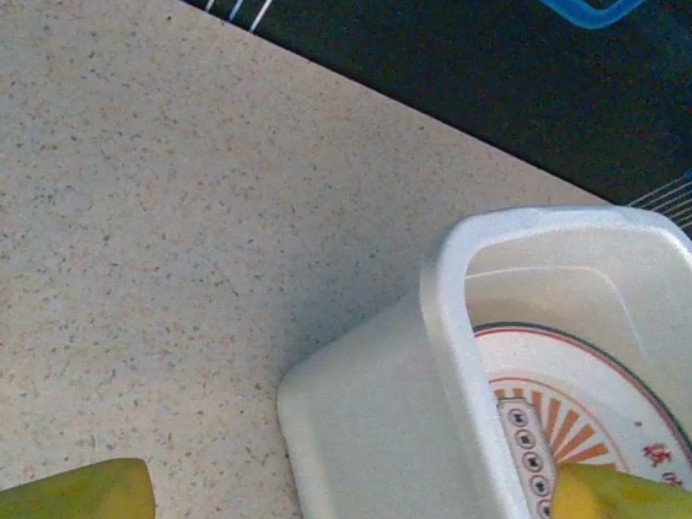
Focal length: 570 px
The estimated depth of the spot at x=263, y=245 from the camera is 38.2 centimeters.
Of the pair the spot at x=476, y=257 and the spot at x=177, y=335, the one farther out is the spot at x=177, y=335.
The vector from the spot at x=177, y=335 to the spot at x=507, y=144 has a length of 40.4 centimeters.
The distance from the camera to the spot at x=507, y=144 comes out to 58.6 centimeters.
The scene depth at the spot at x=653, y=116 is 55.3 centimeters.
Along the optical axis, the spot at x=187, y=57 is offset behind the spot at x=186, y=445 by 10.2 centimeters.
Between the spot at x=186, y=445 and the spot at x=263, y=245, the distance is 13.9 centimeters.
